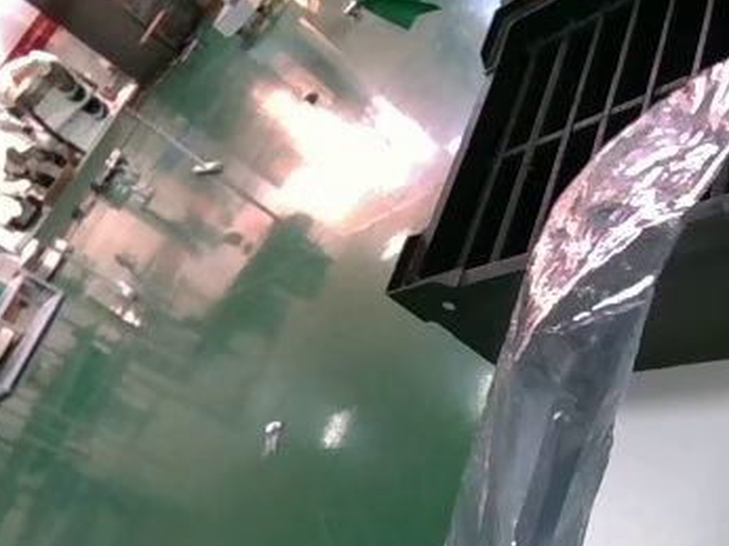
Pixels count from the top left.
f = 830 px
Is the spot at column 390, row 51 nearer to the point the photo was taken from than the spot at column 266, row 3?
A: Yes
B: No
A
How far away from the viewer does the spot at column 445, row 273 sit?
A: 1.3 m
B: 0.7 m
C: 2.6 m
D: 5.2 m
B
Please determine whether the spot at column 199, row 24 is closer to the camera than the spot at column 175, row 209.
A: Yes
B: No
B
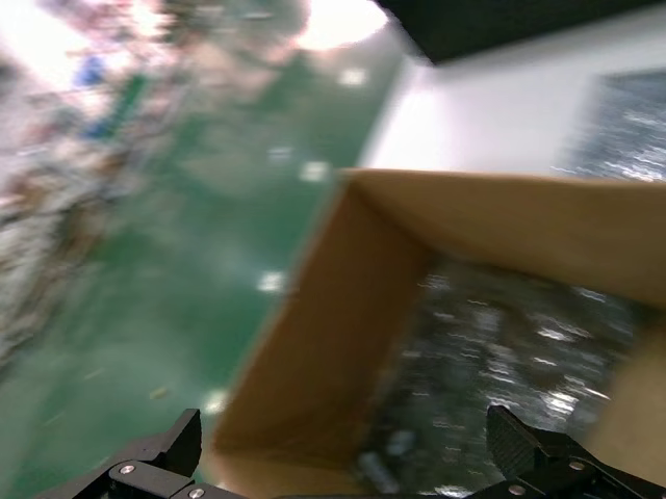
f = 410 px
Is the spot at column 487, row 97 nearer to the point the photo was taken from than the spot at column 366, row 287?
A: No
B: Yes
A
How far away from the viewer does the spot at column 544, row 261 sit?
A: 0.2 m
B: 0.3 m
B
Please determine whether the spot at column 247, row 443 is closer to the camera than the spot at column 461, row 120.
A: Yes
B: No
A
